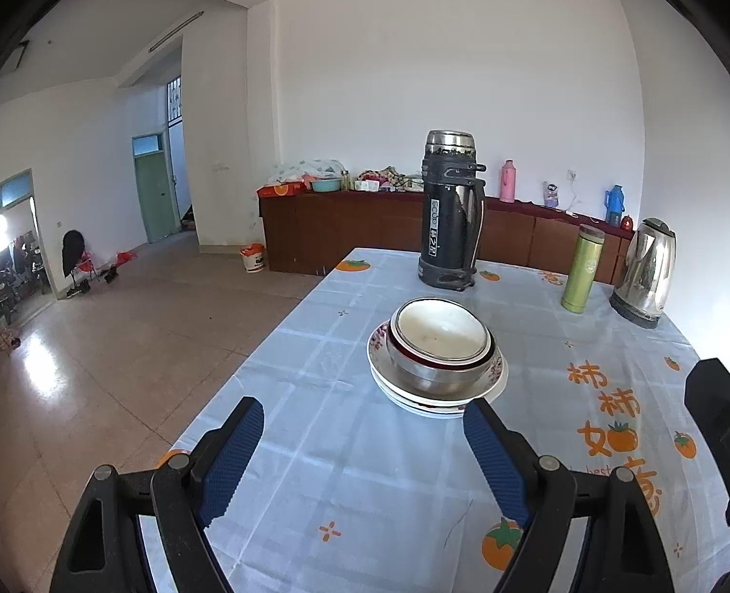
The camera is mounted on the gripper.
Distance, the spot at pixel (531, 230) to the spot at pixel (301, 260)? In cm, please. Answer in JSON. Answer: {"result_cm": 205.6}
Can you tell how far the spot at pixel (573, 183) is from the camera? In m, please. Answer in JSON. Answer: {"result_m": 1.985}
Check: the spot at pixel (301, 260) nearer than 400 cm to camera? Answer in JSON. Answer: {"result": true}
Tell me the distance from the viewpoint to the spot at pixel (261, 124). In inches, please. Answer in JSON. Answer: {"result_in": 105.0}
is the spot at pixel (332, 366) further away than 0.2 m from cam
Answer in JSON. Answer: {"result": true}
